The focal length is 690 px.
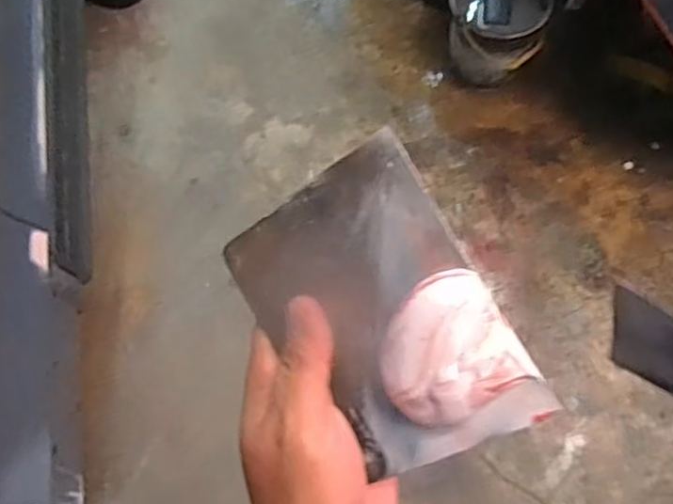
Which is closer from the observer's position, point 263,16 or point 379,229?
point 379,229

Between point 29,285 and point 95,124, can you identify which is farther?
point 95,124

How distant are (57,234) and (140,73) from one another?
78.9 cm

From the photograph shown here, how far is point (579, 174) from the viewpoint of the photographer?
1679 mm

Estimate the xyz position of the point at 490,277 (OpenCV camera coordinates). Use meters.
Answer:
(0.352, 0.059, 1.573)

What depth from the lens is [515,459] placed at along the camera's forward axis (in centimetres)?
144.1

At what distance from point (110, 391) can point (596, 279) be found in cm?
113.0

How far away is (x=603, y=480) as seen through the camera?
1419 mm

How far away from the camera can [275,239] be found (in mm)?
320

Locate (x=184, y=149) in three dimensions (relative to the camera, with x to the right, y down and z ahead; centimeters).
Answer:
(-39.6, -26.5, 179.0)

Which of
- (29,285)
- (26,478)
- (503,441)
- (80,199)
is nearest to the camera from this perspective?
(26,478)

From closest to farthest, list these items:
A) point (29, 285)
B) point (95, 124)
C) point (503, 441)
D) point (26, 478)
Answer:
1. point (26, 478)
2. point (29, 285)
3. point (503, 441)
4. point (95, 124)

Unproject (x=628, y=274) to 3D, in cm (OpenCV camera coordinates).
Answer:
(67.0, 5.1, 158.4)

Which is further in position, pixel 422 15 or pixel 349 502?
pixel 422 15

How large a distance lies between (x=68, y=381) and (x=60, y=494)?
185 millimetres

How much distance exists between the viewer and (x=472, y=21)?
166.1cm

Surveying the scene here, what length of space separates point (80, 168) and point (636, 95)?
50.34 inches

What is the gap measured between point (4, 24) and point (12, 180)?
0.239m

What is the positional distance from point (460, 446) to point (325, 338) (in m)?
0.076

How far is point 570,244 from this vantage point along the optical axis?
163.6cm

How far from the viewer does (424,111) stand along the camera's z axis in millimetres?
1789

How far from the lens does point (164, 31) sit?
1.899 meters

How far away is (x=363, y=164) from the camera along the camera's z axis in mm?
307
